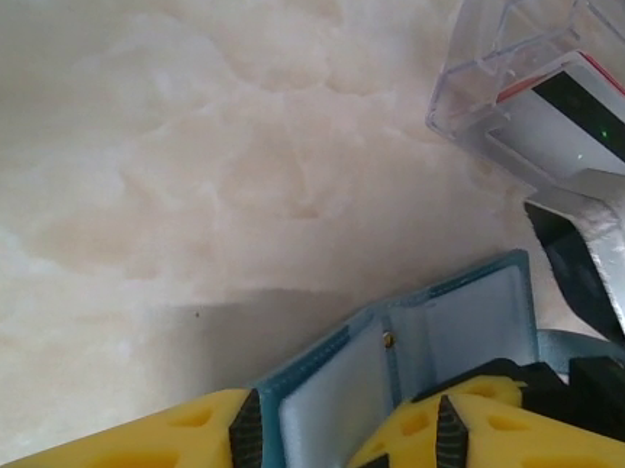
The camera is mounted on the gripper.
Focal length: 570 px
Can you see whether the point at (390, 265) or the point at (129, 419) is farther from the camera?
the point at (390, 265)
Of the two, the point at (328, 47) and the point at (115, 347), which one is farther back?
the point at (328, 47)
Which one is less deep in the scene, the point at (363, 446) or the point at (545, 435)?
the point at (545, 435)
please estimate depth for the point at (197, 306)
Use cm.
17.6 centimeters
